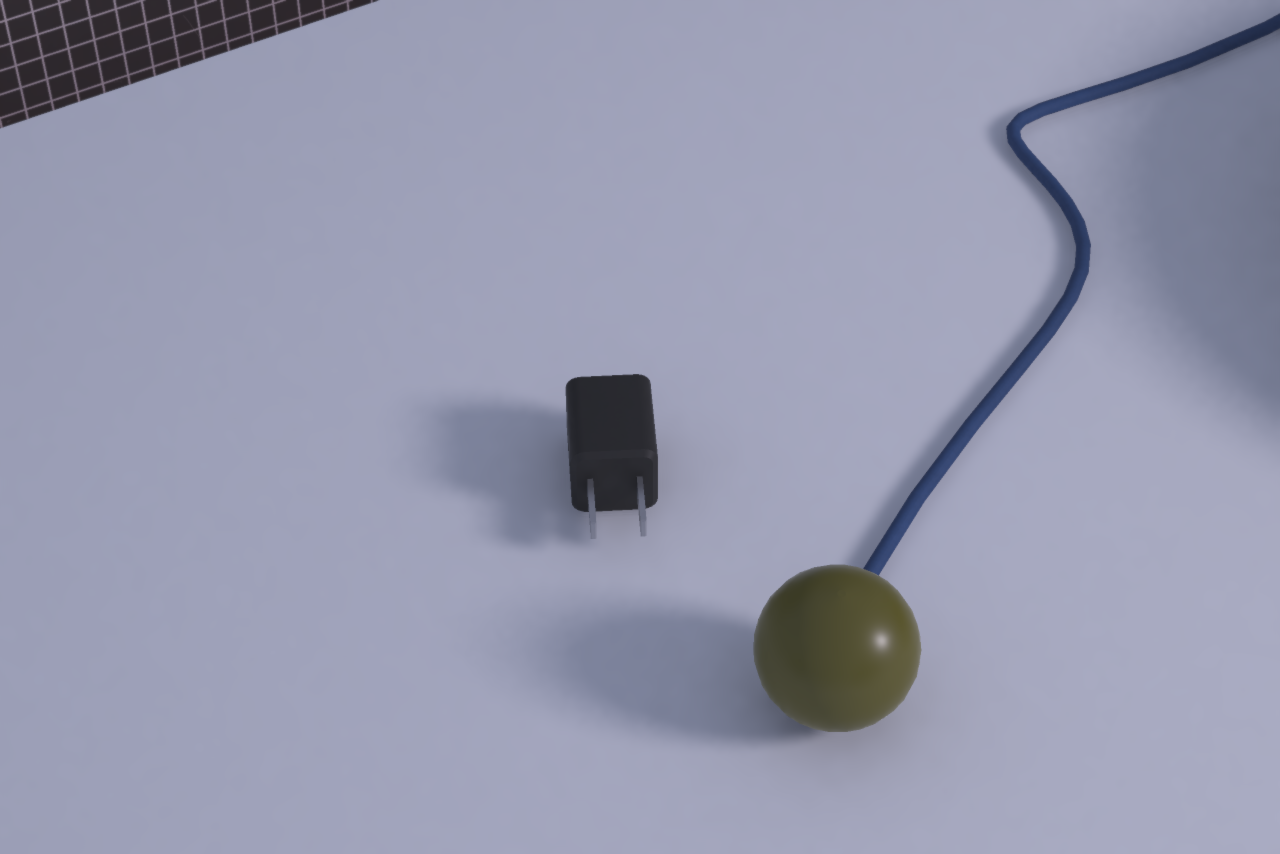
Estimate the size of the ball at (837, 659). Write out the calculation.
Physical size ≈ 3.9 cm
Opposite edges: (837, 565), (837, 731)
Apparent size = 731 - 565 = 166 px
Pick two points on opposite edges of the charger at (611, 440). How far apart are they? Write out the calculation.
Physical size ≈ 3.6 cm
Opposite edges: (608, 375), (616, 510)
Apparent size = √((616 - 608)² + (510 - 375)²) = 135 px
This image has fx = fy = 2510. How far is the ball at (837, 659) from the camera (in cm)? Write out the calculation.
Distance = focal length × physical size / apparent size = 2510 × 3.9 / 166 = 59.0 cm
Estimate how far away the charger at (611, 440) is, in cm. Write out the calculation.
Distance = focal length × physical size / apparent size = 2510 × 3.6 / 135 = 66.9 cm
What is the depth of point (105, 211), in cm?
73.7
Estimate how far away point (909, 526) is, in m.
0.650
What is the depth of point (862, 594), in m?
0.583
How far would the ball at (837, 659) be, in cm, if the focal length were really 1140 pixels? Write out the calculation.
Distance = focal length × physical size / apparent size = 1140 × 3.9 / 166 = 26.8 cm
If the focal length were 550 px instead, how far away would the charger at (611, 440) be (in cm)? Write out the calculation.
Distance = focal length × physical size / apparent size = 550 × 3.6 / 135 = 14.7 cm
